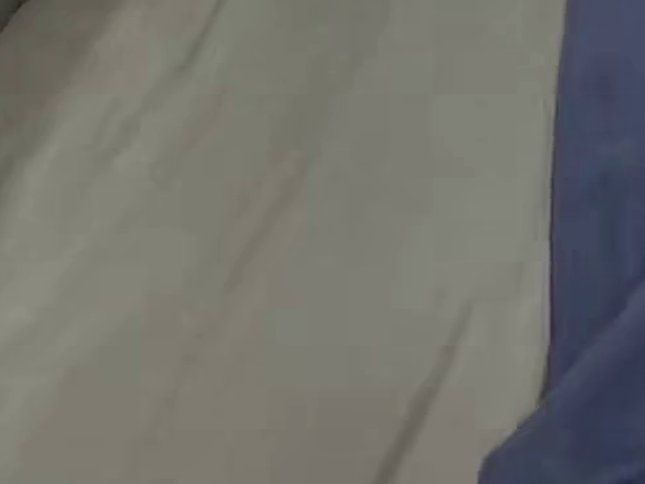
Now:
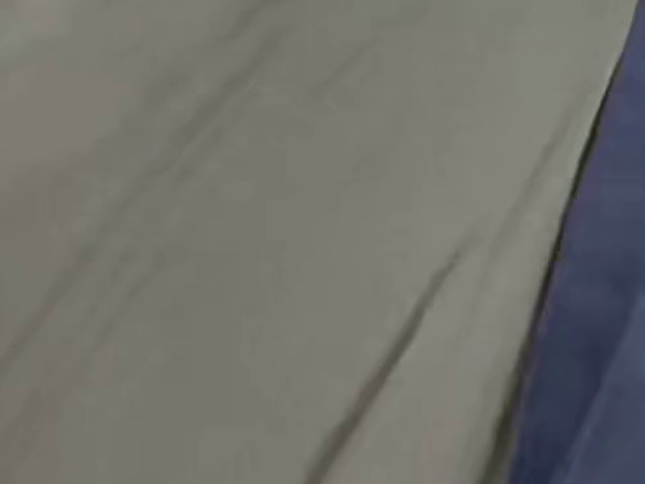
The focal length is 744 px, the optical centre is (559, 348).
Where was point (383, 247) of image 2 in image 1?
[436, 274]
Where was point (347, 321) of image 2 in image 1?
[414, 340]
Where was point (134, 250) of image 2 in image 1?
[238, 333]
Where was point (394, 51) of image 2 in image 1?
[419, 117]
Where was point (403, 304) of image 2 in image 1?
[459, 314]
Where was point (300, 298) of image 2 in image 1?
[374, 333]
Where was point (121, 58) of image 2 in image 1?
[202, 191]
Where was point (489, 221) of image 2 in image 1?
[521, 228]
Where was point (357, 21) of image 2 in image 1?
[385, 103]
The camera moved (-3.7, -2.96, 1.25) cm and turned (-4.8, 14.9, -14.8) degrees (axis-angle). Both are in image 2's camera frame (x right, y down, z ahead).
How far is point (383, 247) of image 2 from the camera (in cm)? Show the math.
In image 1: (436, 274)
Lens distortion: small
Corrected for the turn = (436, 274) rotated by (4.8, -14.9, 14.8) degrees = (257, 144)
Disparity in x = 257 - 383 = -126 px
Pixels from centre = 257 - 559 = -302 px
Depth = (focal length × move right - pixels from centre × move ahead) / disparity = (744 × (-3.7) - (-302) × 1.25) / (-126) = (-2752.8 - (-377.5)) / (-126) = -2375.3 / (-126) = 18.9 cm
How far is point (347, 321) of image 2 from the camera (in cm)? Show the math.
In image 1: (414, 340)
Lens distortion: small
Corrected for the turn = (414, 340) rotated by (4.8, -14.9, 14.8) degrees = (214, 207)
Disparity in x = 214 - 347 = -133 px
Pixels from centre = 214 - 559 = -345 px
Depth = (focal length × move right - pixels from centre × move ahead) / disparity = (744 × (-3.7) - (-345) × 1.25) / (-133) = (-2752.8 - (-431.25)) / (-133) = -2321.55 / (-133) = 17.5 cm
